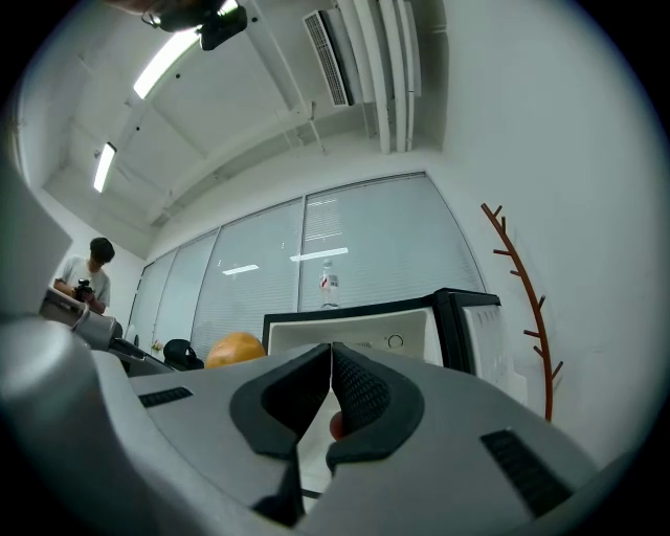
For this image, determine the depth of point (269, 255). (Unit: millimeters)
1137 mm, roughly.
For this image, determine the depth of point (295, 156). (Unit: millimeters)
It's 1751 mm away.
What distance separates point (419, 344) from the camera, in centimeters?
It's roughly 40.2 cm from the lens.
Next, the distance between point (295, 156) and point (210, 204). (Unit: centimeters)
My estimate is 142.6 cm.
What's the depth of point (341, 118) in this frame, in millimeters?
1590 mm or so.
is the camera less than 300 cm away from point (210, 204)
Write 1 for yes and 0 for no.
1
